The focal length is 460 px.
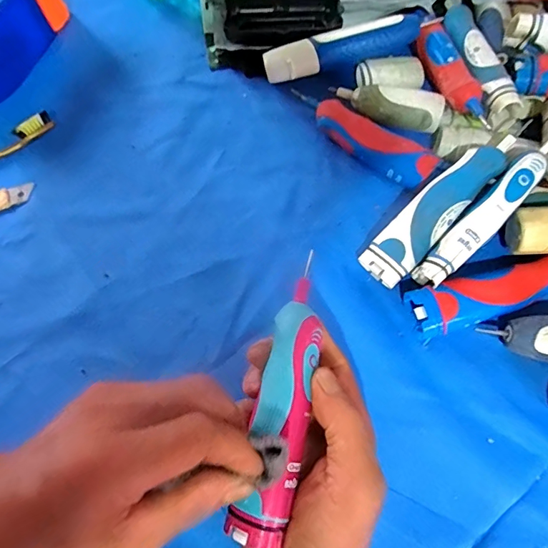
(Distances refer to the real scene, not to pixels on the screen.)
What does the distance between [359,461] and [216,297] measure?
0.171 m

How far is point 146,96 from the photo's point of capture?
1.379 feet

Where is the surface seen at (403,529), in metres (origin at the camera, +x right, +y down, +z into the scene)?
(0.083, 0.163, 0.292)

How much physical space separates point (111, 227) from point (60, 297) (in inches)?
2.73

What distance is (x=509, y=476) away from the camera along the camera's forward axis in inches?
11.92

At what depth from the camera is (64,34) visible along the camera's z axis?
1.477 ft

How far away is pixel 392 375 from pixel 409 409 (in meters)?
0.026

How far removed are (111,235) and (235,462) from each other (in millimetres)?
230

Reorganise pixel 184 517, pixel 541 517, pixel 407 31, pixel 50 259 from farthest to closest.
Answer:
pixel 407 31, pixel 50 259, pixel 541 517, pixel 184 517

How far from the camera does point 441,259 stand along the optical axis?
12.58 inches

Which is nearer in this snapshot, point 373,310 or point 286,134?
point 373,310

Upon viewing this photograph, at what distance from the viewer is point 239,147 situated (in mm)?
406

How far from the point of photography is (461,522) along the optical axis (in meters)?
0.294

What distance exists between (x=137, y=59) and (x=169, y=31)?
4.8 cm

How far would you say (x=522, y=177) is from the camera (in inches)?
12.77

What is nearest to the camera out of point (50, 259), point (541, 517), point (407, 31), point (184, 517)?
point (184, 517)

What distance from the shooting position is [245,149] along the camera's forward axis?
0.405 m

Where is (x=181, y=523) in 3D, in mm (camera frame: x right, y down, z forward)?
(-44, 118, 216)

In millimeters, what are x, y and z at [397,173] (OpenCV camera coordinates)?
(102, -83, 375)

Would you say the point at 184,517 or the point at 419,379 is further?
the point at 419,379

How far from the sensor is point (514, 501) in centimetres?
29.6

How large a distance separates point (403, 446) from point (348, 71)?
0.316 metres

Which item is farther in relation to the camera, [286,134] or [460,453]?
[286,134]
